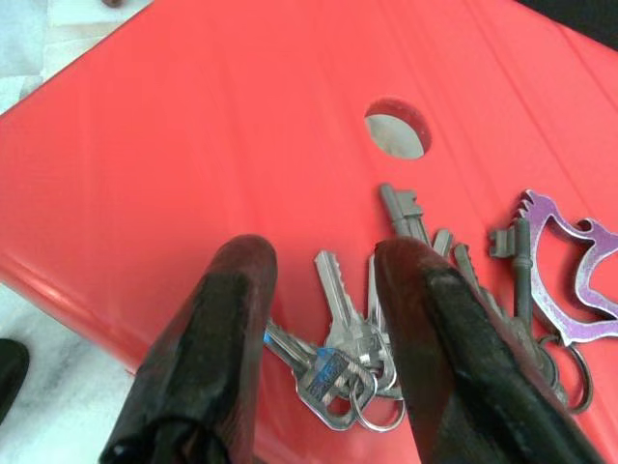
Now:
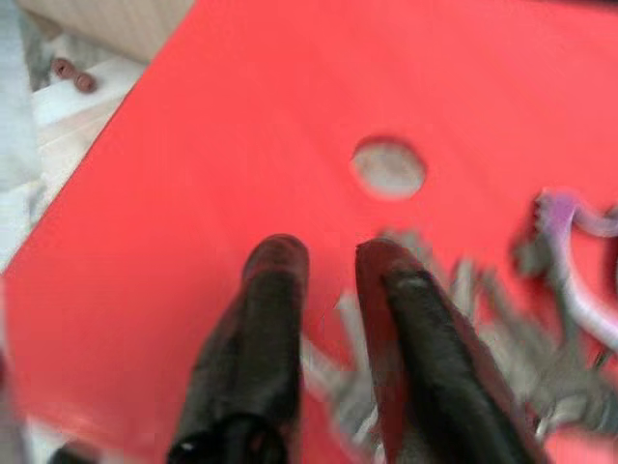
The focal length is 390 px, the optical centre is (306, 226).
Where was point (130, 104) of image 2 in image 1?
out of view
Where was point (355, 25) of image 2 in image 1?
out of view
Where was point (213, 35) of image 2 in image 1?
out of view
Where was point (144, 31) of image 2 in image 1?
out of view
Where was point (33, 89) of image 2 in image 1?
out of view
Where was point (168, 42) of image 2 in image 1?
out of view
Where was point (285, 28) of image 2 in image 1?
out of view
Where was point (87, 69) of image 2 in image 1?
out of view
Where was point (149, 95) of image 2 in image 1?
out of view
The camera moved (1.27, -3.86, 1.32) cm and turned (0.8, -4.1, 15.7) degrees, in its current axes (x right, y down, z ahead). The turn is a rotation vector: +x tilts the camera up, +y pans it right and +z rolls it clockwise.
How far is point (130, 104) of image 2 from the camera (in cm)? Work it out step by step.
Match in image 1: out of view, so can't triangulate
Estimated depth ~ 16.7 cm
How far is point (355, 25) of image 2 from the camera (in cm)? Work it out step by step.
Match in image 1: out of view, so can't triangulate
Estimated depth ~ 18.0 cm
